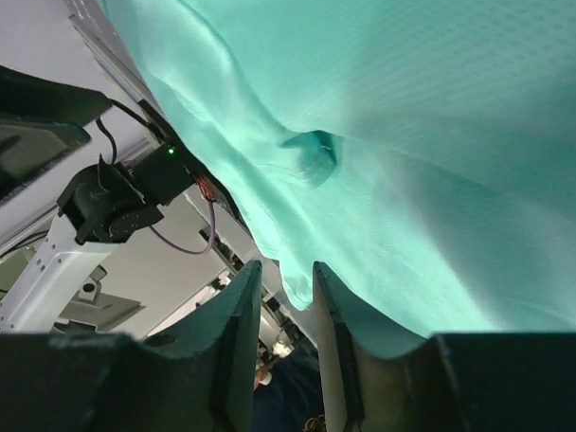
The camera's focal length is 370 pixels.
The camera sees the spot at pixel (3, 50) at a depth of 52.1 centimetres.
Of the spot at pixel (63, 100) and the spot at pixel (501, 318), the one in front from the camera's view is the spot at pixel (501, 318).
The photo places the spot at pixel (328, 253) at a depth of 24.8 centimetres.
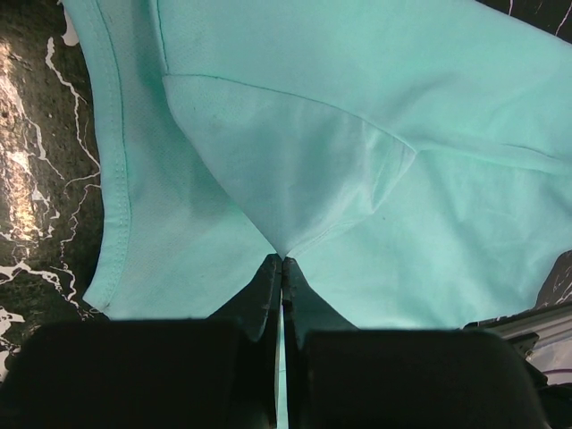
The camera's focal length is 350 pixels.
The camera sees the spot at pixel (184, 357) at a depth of 3.2 centimetres.
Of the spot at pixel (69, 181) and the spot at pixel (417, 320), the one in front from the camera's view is the spot at pixel (69, 181).
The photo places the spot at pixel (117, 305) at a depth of 22.2 centimetres.
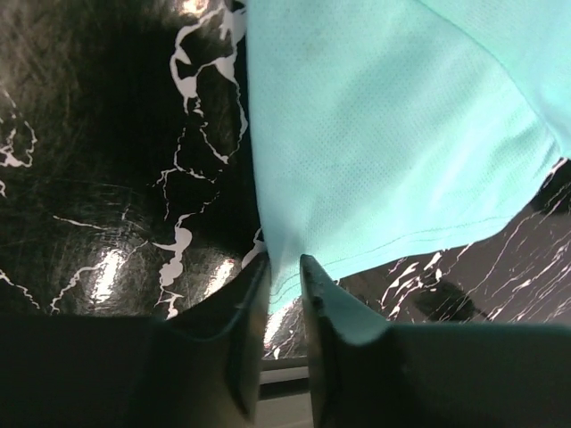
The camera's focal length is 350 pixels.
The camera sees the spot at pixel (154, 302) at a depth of 13.9 centimetres.
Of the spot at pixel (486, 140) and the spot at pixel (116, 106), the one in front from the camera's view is the spot at pixel (116, 106).
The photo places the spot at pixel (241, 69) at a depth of 10.0 centimetres.
